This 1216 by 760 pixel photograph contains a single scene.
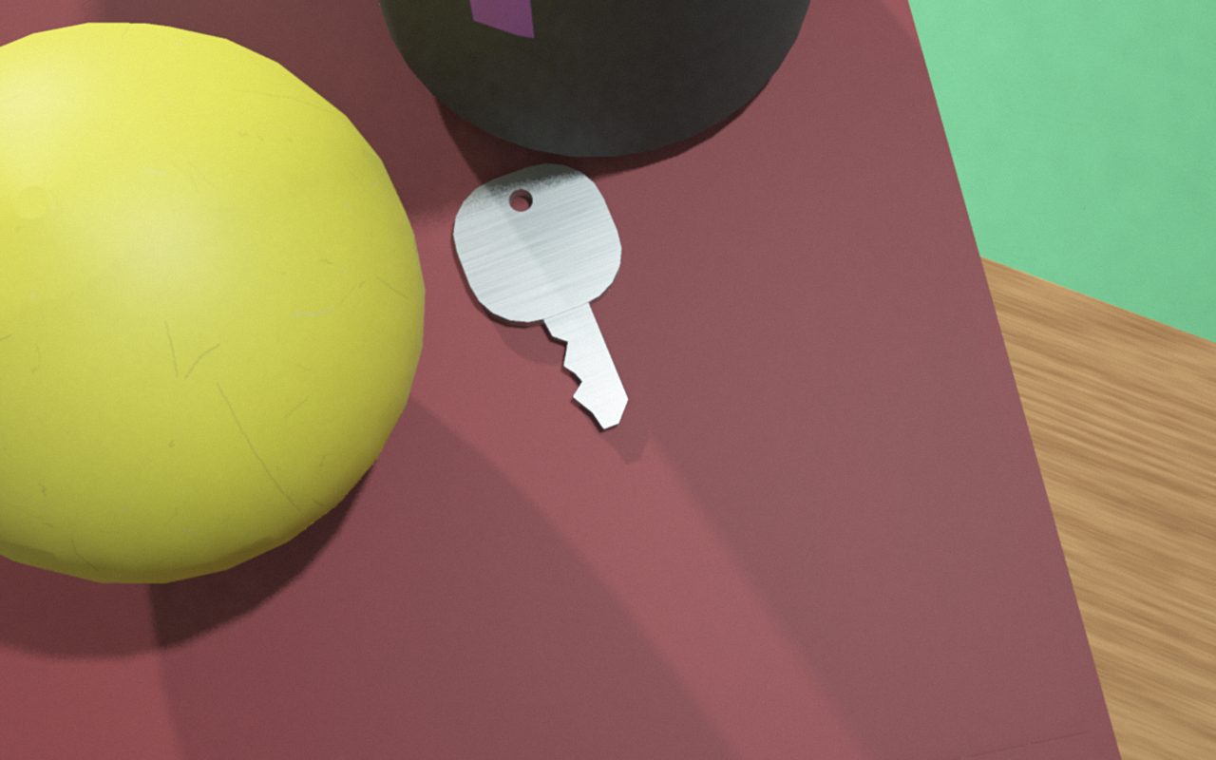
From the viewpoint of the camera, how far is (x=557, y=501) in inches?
8.13

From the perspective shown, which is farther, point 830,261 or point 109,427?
point 830,261

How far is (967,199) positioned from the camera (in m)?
1.66

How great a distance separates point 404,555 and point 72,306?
0.08 meters

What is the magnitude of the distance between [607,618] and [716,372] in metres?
0.04

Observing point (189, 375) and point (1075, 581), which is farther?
point (1075, 581)

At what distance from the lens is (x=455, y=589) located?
20.3 cm

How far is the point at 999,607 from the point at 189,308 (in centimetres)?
12.8

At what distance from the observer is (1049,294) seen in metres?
0.82

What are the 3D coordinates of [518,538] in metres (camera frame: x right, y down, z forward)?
(-0.014, 0.025, 0.205)

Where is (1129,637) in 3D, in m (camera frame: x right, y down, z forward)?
(0.304, 0.150, 0.771)

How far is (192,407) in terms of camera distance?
5.73 inches

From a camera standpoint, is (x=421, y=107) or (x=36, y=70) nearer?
(x=36, y=70)

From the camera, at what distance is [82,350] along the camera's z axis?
0.14 m

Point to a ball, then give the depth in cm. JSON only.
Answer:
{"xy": [187, 304], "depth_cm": 14.3}

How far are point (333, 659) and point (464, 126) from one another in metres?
0.09

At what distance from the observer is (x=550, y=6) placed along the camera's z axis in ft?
0.56

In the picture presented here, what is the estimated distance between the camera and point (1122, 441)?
0.80m
